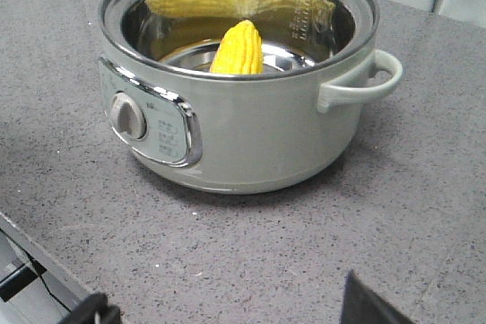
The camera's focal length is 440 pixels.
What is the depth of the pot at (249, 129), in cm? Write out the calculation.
Real span ≈ 22.8 cm
Edge pixels: (103, 95), (387, 95)
Apparent span = 387 − 103 = 284 px
Distance = focal length × real span / apparent span = 440 × 22.8 / 284 = 35.3 cm
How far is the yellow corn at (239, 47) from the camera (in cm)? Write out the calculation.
Real span ≈ 4.3 cm
Edge pixels: (218, 47), (262, 47)
Apparent span = 262 − 218 = 44 px
Distance = focal length × real span / apparent span = 440 × 4.3 / 44 = 43.0 cm
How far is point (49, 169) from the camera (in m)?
0.442
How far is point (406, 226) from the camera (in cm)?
38.7
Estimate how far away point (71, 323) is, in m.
0.094
